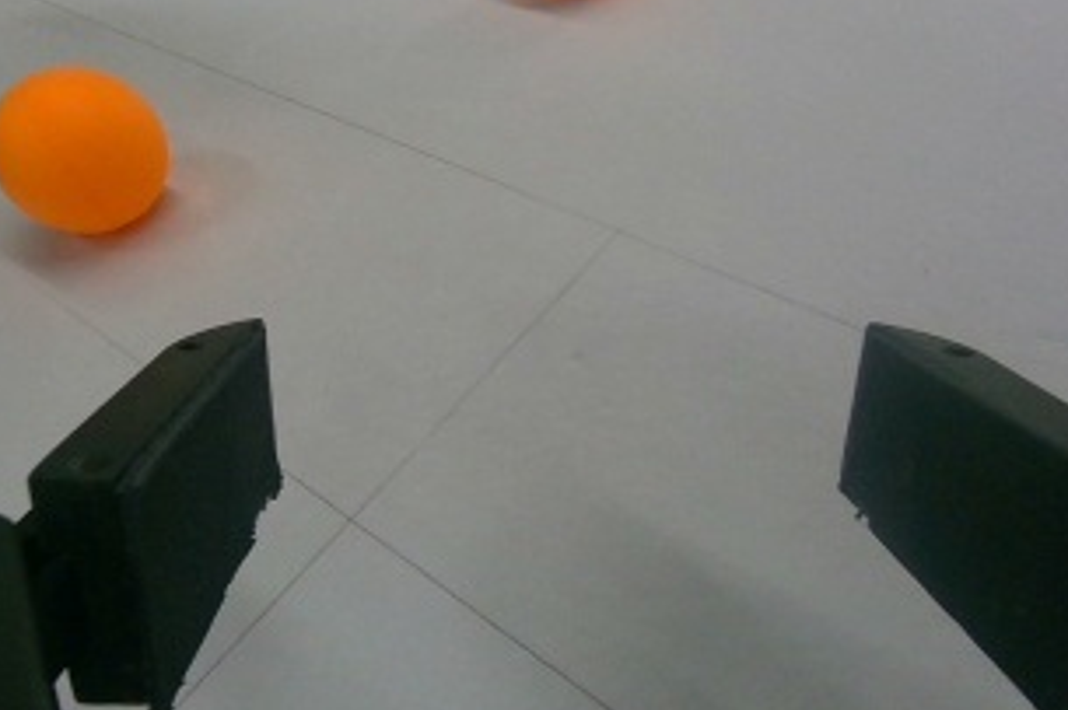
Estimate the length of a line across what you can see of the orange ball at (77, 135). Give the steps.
True size ≈ 3.8 cm
Edges: (77, 68), (77, 232)
Size in the image = 232 − 68 = 164 px
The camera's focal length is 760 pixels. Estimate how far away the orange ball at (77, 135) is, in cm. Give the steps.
Depth = focal length × true size / size in the image = 760 × 3.8 / 164 = 17.6 cm
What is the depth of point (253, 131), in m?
0.224
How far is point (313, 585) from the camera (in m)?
0.130
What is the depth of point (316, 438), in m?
0.150
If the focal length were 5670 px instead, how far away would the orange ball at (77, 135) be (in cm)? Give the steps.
Depth = focal length × true size / size in the image = 5670 × 3.8 / 164 = 131.4 cm
